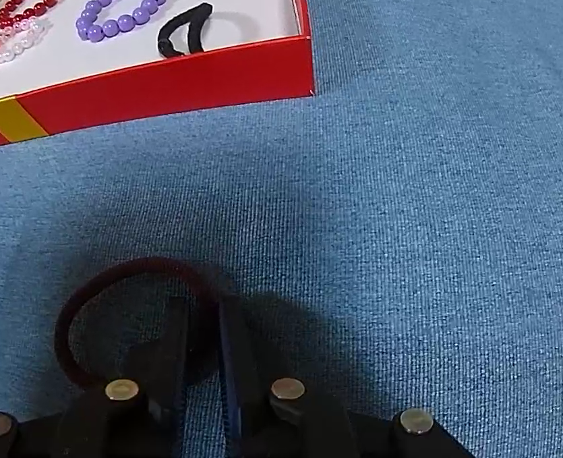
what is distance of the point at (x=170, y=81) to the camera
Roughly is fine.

About 15 centimetres.

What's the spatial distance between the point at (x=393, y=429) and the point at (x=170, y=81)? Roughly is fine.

Around 14 centimetres, point to point.

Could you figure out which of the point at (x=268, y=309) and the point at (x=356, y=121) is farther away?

I think the point at (x=356, y=121).

